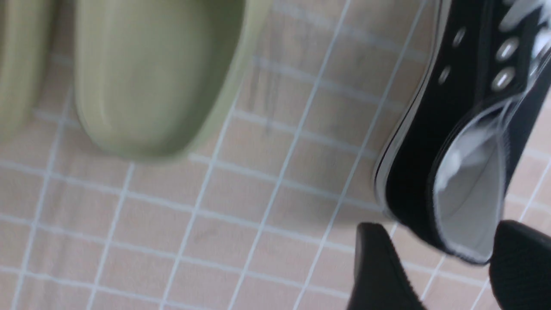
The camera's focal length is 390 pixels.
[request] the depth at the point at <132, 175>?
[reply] 26.1 centimeters
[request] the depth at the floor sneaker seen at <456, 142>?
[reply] 20.3 centimeters
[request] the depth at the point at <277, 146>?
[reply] 26.9 centimeters
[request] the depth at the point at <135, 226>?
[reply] 27.1 centimeters
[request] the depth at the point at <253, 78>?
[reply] 25.6 centimeters
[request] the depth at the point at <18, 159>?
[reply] 25.0 centimeters
